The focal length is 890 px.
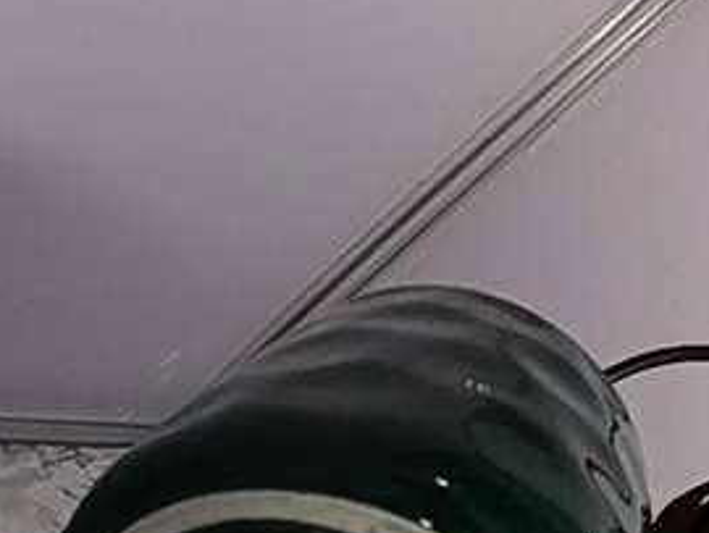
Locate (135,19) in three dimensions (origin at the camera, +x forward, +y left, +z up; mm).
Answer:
(484, 125, 141)

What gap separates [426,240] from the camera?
2.739 ft

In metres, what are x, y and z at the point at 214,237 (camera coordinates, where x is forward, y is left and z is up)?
(0.696, 0.111, 0.023)

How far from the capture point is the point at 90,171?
1.824 ft

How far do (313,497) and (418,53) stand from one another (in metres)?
0.61

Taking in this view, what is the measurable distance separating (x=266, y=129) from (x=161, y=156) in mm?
85

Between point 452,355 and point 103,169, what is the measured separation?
0.48m

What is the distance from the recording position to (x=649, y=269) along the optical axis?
73.5cm

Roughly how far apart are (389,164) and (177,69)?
0.27 meters

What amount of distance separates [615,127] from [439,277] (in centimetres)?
21.3

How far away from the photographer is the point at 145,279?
0.68 metres

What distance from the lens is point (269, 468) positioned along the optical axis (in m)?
0.09

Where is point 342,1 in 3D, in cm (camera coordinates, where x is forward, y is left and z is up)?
(57.1, 0.8, 17.6)

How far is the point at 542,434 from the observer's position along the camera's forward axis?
0.11 meters

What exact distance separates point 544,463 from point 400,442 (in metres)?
0.02

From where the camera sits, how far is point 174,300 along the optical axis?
0.73 meters

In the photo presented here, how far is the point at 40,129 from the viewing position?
503 mm

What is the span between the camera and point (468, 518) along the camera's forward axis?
8.8 centimetres
